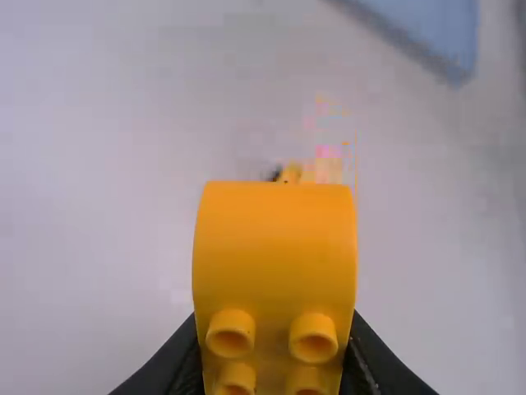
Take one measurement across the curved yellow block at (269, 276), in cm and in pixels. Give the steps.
True size ≈ 3.4 cm
Edges: (192, 276), (357, 276)
Size in the image = 357 − 192 = 165 px
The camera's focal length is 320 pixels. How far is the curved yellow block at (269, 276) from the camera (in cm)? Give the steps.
Depth = focal length × true size / size in the image = 320 × 3.4 / 165 = 6.6 cm
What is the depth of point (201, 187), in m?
0.22
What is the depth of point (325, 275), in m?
0.07
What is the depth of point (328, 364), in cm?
7.3
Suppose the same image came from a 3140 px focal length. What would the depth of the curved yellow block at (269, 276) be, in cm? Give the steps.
Depth = focal length × true size / size in the image = 3140 × 3.4 / 165 = 64.7 cm
